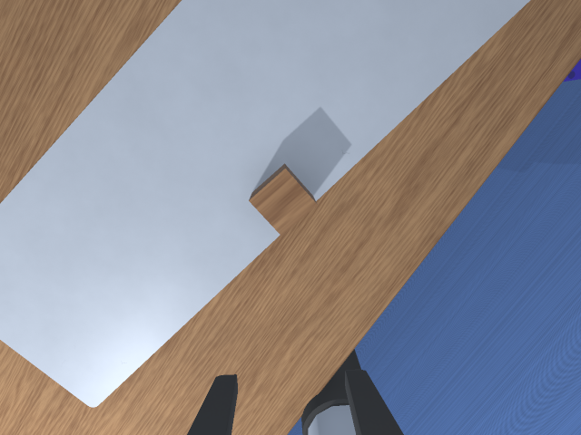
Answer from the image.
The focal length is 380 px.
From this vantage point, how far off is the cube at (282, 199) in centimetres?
roughly 34.2 cm
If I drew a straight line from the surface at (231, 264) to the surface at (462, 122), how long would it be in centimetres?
roughly 27.5 cm
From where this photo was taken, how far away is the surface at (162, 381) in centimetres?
roughly 43.4 cm
